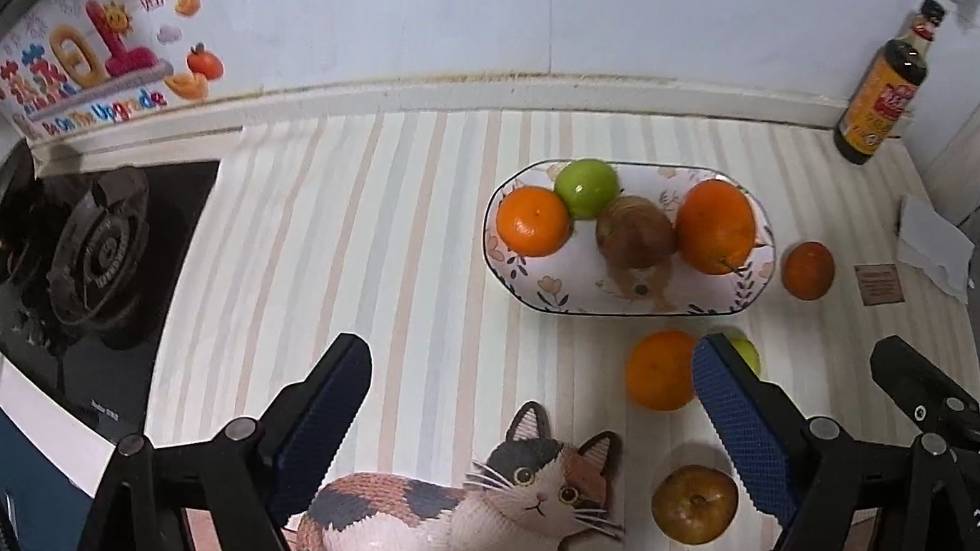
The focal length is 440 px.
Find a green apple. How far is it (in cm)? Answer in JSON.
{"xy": [587, 185], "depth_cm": 37.8}
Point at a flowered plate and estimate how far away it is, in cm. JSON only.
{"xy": [575, 282], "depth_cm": 38.1}
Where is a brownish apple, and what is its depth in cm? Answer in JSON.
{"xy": [694, 504], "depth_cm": 23.8}
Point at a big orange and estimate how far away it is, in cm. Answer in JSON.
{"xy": [714, 220], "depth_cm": 33.4}
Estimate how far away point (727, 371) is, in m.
0.090
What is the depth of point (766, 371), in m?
0.335
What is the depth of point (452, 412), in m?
0.330
